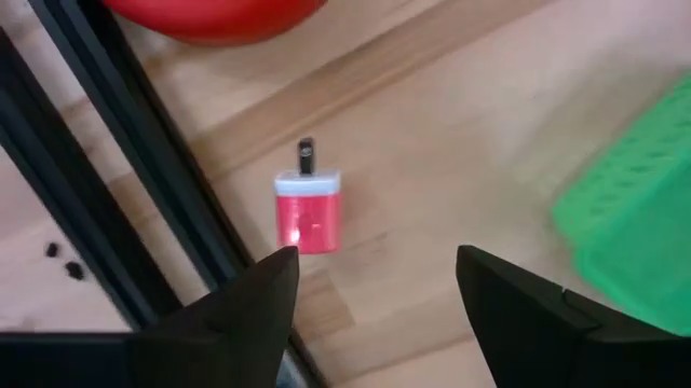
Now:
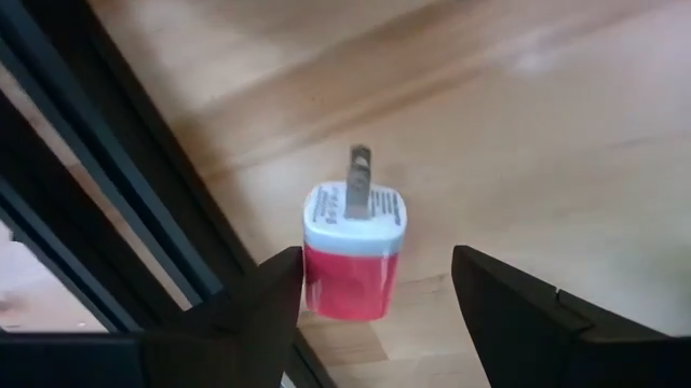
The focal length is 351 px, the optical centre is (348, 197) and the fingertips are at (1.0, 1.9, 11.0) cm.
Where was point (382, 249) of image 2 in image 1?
[328, 190]
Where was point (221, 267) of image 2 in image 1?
[230, 251]
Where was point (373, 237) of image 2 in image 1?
[320, 182]
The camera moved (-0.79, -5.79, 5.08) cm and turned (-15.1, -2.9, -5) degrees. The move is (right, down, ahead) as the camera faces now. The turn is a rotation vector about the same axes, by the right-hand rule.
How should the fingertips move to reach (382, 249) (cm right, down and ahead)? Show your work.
Match in image 1: (328, 190)
Lens distortion: small
Corrected for the turn = (328, 190) rotated by (15.1, 2.9, 5) degrees = (350, 94)
Shift in y = 94 - 249 = -155 px
Pixels from centre = 94 - 197 = -103 px
Depth = (focal length * move down - pixels from centre * move ahead) / shift = (351 * (-5.79) - (-103) * 5.08) / (-155) = (-2032.29 - (-523.24)) / (-155) = -1509.05 / (-155) = 9.7 cm
Right of the camera = (x - centre x) * depth / focal length = (382 - 348) * 9.7 / 351 = 0.9 cm
Down from the camera = (y - centre y) * depth / focal length = (249 - 197) * 9.7 / 351 = 1.4 cm
Offset = (right, down, depth) - fingertips = (0.9, 1.4, 9.7) - (1.0, 1.9, 11.0) = (-0.1, -0.5, -1.3) cm
Is that point where the fingertips would close? yes
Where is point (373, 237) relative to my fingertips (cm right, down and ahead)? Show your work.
Match in image 1: (320, 182)
Lens distortion: small
Corrected for the turn = (320, 182) rotated by (15.1, 2.9, 5) degrees = (343, 85)
Shift in y = 85 - 237 = -152 px
Pixels from centre = 85 - 197 = -112 px
Depth = (focal length * move down - pixels from centre * move ahead) / shift = (351 * (-5.79) - (-112) * 5.08) / (-152) = (-2032.29 - (-568.96)) / (-152) = -1463.33 / (-152) = 9.6 cm
Right of the camera = (x - centre x) * depth / focal length = (373 - 348) * 9.6 / 351 = 0.7 cm
Down from the camera = (y - centre y) * depth / focal length = (237 - 197) * 9.6 / 351 = 1.1 cm
Offset = (right, down, depth) - fingertips = (0.7, 1.1, 9.6) - (1.0, 1.9, 11.0) = (-0.3, -0.8, -1.4) cm
Is that point where the fingertips would close? maybe
